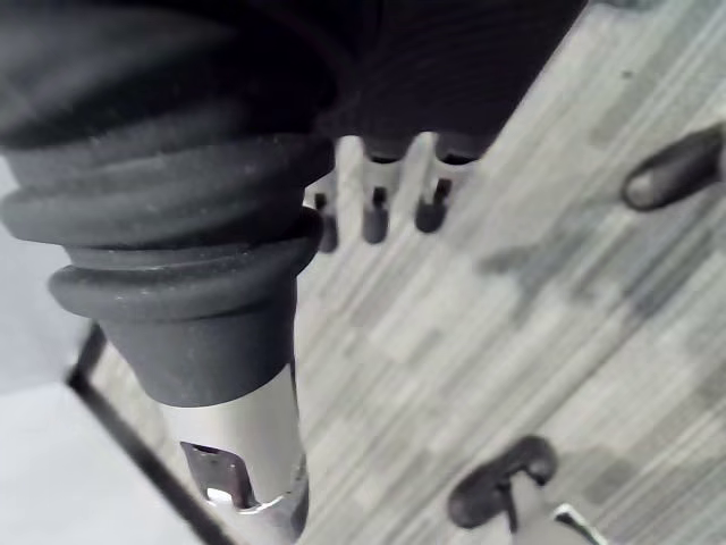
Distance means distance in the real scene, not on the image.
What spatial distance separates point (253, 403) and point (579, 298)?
1.855 ft

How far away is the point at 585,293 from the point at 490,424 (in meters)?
0.256

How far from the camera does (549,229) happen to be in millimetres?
521

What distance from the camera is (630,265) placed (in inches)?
19.23

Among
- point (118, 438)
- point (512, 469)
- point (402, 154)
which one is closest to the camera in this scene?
point (402, 154)

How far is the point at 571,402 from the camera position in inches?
20.74

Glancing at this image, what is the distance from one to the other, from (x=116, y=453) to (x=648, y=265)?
3.620 ft

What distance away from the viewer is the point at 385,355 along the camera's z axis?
0.635 meters

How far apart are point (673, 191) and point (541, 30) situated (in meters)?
0.558

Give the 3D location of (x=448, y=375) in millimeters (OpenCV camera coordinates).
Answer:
(163, 153, 593)

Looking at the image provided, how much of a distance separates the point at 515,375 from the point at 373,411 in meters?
0.262

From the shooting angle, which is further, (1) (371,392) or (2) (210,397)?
(1) (371,392)

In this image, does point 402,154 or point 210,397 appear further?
point 402,154

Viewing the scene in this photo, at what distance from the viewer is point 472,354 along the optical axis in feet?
1.886

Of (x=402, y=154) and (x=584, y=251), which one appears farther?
(x=584, y=251)

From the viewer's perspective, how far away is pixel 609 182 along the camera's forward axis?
49.0 cm

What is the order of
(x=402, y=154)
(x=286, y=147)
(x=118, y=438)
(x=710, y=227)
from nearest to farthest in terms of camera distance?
(x=286, y=147) < (x=402, y=154) < (x=710, y=227) < (x=118, y=438)

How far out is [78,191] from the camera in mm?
46

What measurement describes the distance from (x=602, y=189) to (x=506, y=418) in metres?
0.379

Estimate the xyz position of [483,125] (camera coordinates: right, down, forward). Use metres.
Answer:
(0.034, -0.042, 0.089)

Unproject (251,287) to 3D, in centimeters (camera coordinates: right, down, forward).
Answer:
(-1.9, 0.0, 6.3)

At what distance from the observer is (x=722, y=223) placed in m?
0.447

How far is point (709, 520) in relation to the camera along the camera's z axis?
18.40 inches
